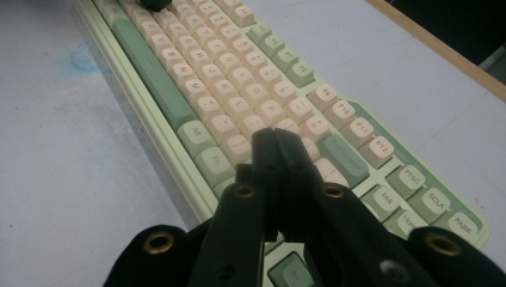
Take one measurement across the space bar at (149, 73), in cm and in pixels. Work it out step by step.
True span ≈ 1.6 cm
Endpoints: (142, 79), (161, 66)
Span in the image = sqrt((161 - 142)^2 + (79 - 66)^2) = 23 px
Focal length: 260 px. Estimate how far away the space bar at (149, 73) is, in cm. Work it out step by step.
Depth = focal length * true span / span in the image = 260 * 1.6 / 23 = 18.1 cm
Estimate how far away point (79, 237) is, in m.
0.143
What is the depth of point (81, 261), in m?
0.137
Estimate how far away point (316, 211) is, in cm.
7.1
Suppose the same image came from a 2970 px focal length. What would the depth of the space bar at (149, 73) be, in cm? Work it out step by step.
Depth = focal length * true span / span in the image = 2970 * 1.6 / 23 = 206.6 cm
